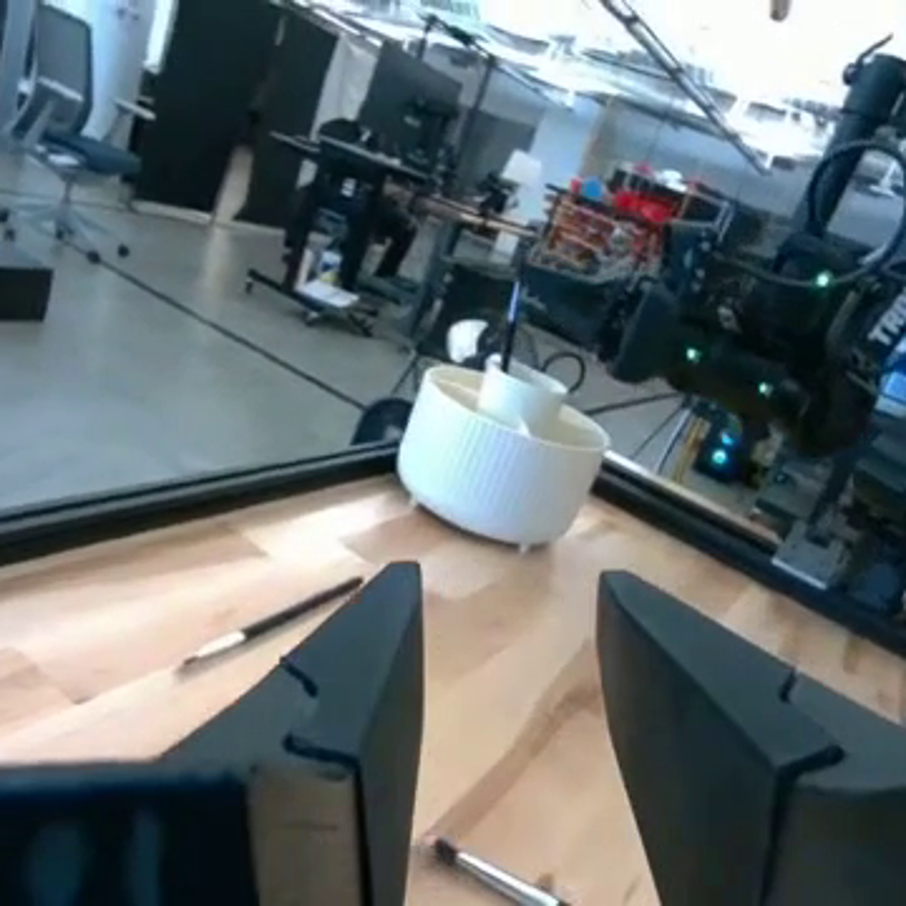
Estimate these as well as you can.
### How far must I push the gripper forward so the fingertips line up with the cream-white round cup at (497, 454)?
Roughly 344 millimeters ahead of the tips.

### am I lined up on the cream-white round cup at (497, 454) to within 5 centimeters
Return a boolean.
false

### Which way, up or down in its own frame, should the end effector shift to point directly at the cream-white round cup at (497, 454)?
Move down.

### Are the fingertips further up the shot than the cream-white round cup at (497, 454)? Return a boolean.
False.

